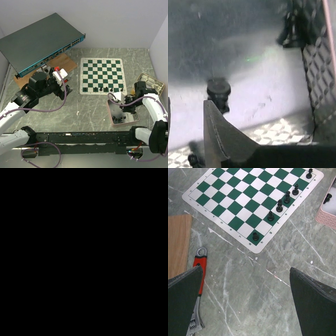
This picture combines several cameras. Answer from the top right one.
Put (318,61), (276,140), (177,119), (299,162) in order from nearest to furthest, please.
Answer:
1. (299,162)
2. (318,61)
3. (177,119)
4. (276,140)

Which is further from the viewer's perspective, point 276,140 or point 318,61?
point 276,140

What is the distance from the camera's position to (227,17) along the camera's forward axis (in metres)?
0.174

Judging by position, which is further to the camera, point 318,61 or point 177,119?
point 177,119

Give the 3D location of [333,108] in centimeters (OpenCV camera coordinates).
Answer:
(5.0, 1.6, 17.4)

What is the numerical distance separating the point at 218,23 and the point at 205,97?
5.9cm

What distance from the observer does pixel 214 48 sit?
180 mm

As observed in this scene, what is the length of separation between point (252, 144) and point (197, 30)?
11.4cm

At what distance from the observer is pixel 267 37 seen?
186 millimetres

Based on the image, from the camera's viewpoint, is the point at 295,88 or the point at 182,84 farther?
the point at 295,88

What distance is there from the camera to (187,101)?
19.1cm

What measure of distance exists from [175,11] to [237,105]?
0.288 feet

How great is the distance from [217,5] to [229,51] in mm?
34

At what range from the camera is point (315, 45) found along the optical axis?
169 mm

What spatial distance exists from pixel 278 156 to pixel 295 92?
175mm

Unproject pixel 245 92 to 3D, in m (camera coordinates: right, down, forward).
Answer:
(-0.006, 0.007, 0.199)

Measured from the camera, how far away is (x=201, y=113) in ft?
0.649

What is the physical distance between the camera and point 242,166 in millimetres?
42

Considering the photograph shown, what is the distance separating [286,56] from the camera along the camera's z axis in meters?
0.194

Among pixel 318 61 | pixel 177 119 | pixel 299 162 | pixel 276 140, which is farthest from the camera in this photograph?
pixel 276 140

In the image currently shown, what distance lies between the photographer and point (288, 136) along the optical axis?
22.0 cm

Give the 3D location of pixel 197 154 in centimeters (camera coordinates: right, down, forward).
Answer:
(-4.7, 6.1, 21.2)

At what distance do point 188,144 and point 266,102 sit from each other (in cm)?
7.4
